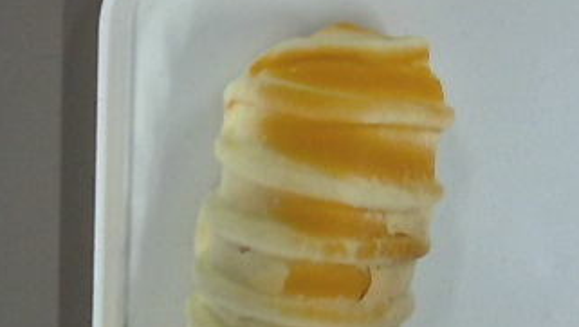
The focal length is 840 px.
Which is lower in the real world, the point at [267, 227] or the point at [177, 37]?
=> The point at [177, 37].
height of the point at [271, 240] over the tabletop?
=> ~1.7 in.
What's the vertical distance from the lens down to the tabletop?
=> ~10.1 in.
